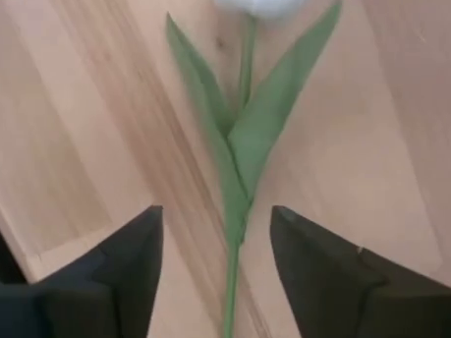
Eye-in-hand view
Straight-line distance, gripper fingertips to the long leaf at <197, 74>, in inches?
The long leaf at <197, 74> sits 2.5 inches from the gripper's fingertips.
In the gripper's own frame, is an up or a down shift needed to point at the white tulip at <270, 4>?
To aim directly at the white tulip at <270, 4>, the end effector must shift, in its own frame, up.
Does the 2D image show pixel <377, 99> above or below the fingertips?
Pixel <377, 99> appears above the fingertips in the 2D image.
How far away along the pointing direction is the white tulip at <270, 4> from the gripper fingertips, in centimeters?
Moving straight along its axis, the tool tip reaches the level of the white tulip at <270, 4> after 5.3 centimeters.
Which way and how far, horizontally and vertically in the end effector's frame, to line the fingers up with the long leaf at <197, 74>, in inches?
To line the gripper up with the long leaf at <197, 74> in its own frame, it should move 0.2 inches to the left and 1.7 inches up.
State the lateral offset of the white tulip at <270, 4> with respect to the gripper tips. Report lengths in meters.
With respect to the gripper tips, the lateral displacement of the white tulip at <270, 4> is 0.026 meters to the right.
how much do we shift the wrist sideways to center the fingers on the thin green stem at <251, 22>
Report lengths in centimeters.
I need to move sideways to line up with the thin green stem at <251, 22>, and the move is 1.8 centimeters to the right.
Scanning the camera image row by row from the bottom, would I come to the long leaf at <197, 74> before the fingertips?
No.
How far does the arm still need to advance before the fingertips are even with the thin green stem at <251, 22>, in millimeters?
Measured along the approach axis, the fingertips are short of the thin green stem at <251, 22> by 51 millimeters.
